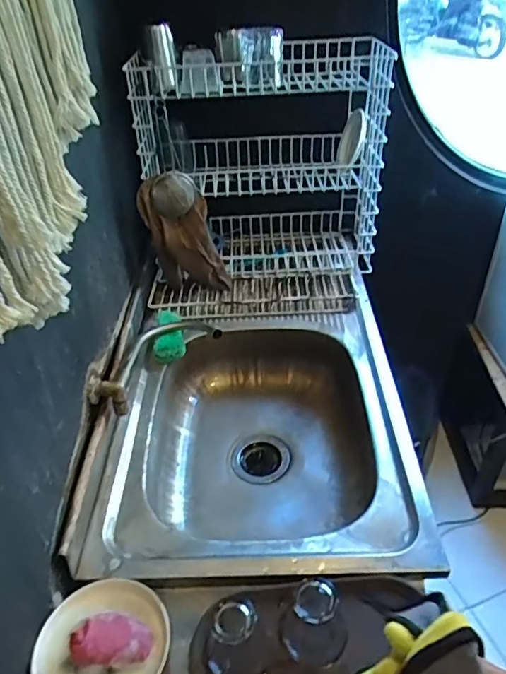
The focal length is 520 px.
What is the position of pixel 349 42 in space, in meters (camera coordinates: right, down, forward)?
(0.193, -0.591, 1.041)

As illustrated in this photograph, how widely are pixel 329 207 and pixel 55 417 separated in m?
0.84

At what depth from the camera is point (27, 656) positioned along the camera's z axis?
56.9 cm

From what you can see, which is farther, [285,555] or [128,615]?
[285,555]

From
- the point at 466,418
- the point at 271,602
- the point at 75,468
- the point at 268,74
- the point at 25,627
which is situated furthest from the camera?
the point at 466,418

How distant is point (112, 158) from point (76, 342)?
0.38 m

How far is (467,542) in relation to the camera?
152.6 centimetres

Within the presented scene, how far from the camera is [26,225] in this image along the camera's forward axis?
44.2 centimetres

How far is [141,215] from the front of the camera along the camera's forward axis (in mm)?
1046

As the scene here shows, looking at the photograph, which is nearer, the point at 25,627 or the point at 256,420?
the point at 25,627

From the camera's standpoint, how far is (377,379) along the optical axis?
911 millimetres

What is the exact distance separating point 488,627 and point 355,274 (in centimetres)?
101.9

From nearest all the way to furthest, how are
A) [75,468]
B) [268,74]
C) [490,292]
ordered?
[75,468], [268,74], [490,292]

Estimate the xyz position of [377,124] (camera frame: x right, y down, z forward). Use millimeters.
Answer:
(246, -418, 1024)

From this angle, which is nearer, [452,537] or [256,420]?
[256,420]

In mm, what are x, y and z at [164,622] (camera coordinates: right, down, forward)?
(-105, 338, 616)

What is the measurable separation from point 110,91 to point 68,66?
0.40 meters

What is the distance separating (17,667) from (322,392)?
2.330 ft

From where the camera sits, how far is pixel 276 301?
3.670 feet

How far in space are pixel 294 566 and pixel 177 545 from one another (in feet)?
0.56

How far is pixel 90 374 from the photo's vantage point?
809mm

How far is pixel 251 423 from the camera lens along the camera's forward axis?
1034mm

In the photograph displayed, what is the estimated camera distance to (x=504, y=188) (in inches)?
51.10
